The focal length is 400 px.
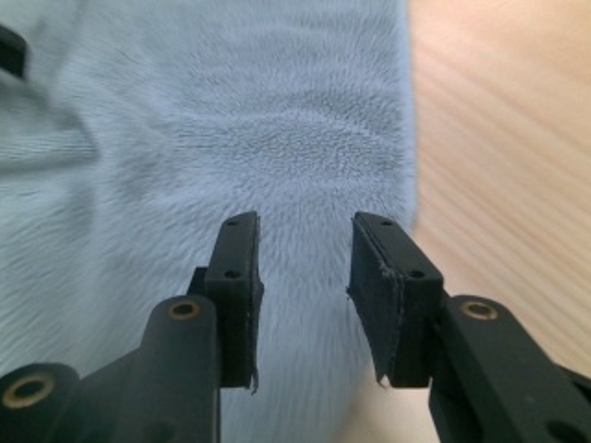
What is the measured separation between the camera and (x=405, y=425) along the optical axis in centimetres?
14.4

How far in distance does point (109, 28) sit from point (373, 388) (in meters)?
0.271

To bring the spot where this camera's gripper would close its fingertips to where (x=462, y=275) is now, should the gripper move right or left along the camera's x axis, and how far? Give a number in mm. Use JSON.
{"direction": "right", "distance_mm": 66}

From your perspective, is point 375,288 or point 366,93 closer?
point 375,288

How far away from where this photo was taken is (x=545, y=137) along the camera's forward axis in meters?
0.192

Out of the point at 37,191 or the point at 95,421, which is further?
the point at 37,191

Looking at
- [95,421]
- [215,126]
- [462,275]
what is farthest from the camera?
[215,126]

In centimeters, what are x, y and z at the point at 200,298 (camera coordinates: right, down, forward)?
(-1.7, 1.4, 7.3)

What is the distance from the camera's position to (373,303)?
0.301 ft

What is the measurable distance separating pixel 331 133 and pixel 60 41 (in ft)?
0.665

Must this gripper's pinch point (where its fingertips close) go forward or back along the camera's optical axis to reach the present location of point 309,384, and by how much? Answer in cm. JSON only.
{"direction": "forward", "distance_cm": 4.1}

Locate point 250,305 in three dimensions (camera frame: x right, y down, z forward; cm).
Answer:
(-0.9, 1.6, 7.7)

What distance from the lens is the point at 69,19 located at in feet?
0.889

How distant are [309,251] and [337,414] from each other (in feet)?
0.215

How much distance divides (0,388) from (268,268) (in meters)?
0.126

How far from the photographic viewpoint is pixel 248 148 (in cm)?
21.1

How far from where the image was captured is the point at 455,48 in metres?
0.226

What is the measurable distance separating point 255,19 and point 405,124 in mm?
123

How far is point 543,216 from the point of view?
0.572 feet

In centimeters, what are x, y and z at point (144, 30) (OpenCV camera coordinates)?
(-10.0, -12.7, 25.9)

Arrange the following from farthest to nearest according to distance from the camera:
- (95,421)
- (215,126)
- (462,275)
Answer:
(215,126)
(462,275)
(95,421)

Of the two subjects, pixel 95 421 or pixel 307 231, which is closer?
pixel 95 421

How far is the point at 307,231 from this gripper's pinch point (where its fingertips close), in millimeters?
70

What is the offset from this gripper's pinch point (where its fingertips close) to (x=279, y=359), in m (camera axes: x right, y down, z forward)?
(-0.008, 0.048, 0.046)

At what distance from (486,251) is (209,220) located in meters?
0.124

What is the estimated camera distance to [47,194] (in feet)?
0.691

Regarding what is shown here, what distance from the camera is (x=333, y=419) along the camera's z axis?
14.8 centimetres
